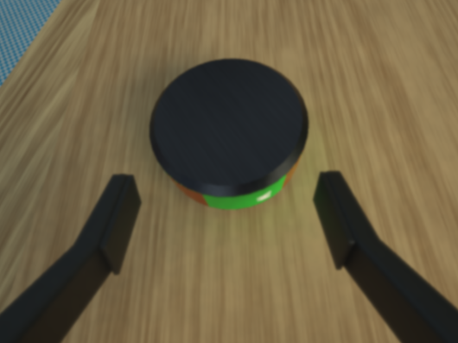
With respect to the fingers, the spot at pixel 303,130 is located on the right.
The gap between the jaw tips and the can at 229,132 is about 0.04 m.
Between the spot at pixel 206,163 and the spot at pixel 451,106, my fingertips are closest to the spot at pixel 206,163.
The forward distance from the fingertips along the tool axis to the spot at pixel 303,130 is 0.04 m.
